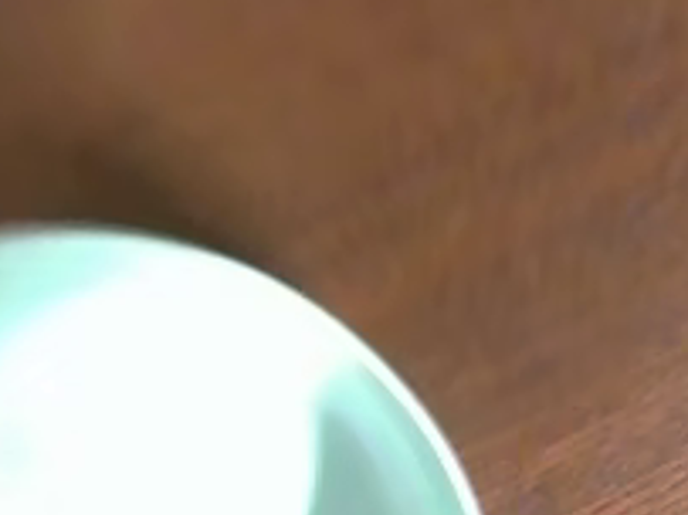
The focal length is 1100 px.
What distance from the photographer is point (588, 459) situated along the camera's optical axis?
0.637 feet

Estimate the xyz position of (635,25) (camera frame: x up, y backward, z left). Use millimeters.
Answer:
(42, -196, -53)

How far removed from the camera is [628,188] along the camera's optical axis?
7.68 inches

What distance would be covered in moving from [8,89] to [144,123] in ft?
0.09

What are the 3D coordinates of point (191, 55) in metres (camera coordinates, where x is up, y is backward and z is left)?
(0.037, -0.204, 0.028)

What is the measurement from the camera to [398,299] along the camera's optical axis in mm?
199

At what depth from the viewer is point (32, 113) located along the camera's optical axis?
0.21 meters

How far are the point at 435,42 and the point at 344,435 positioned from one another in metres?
0.07

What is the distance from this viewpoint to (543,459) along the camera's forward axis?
195 mm

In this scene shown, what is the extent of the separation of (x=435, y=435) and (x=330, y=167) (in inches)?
2.03

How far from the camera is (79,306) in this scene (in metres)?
0.20

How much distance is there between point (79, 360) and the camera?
19.9cm

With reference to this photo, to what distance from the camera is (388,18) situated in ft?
0.66

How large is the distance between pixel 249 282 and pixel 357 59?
0.04 m

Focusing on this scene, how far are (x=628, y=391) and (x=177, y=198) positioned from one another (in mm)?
88

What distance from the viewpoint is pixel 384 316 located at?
19.9 cm

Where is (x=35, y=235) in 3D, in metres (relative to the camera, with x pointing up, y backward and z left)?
(0.004, -0.204, 0.056)

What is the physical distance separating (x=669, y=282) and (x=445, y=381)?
0.143 feet
